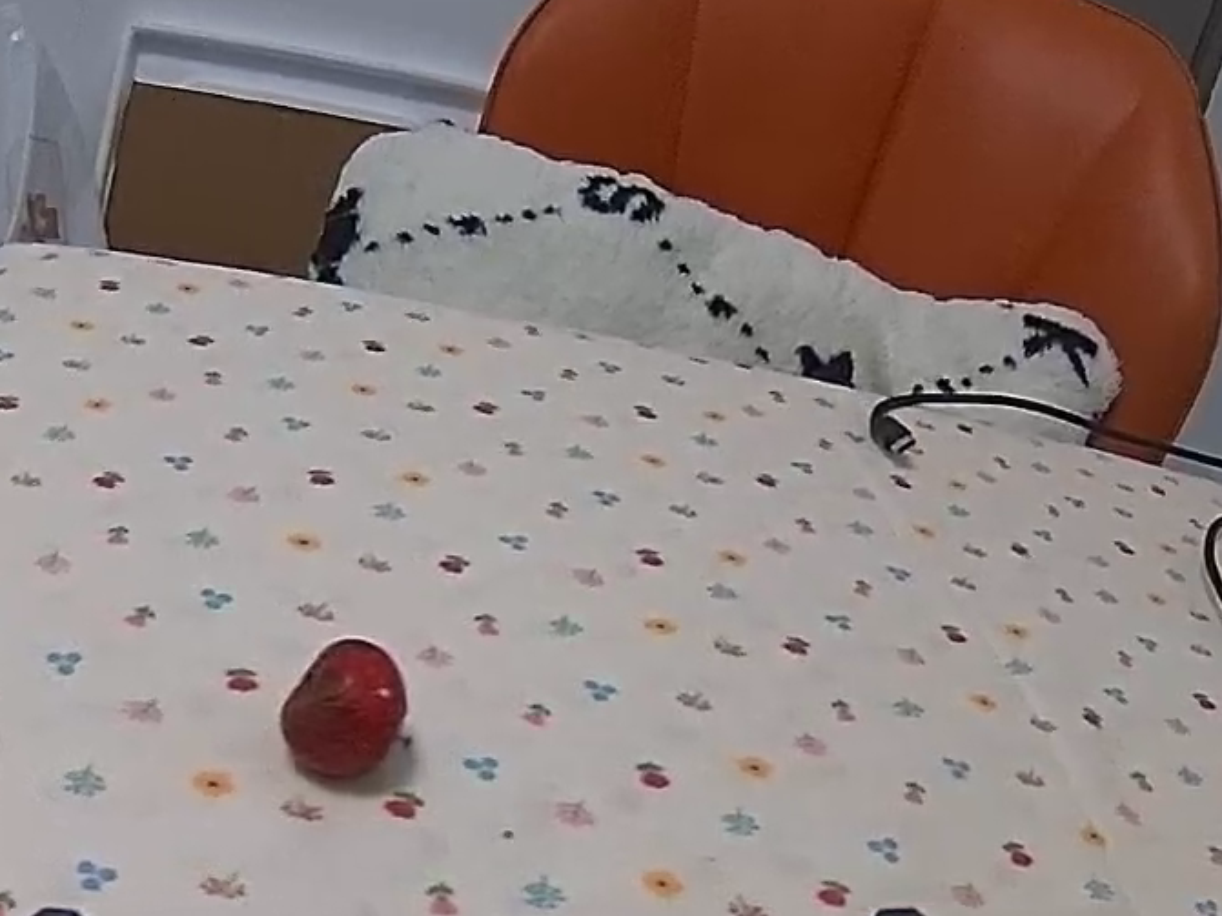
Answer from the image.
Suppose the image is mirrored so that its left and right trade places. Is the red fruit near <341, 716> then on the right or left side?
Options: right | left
right
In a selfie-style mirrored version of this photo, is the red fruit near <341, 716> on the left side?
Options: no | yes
no
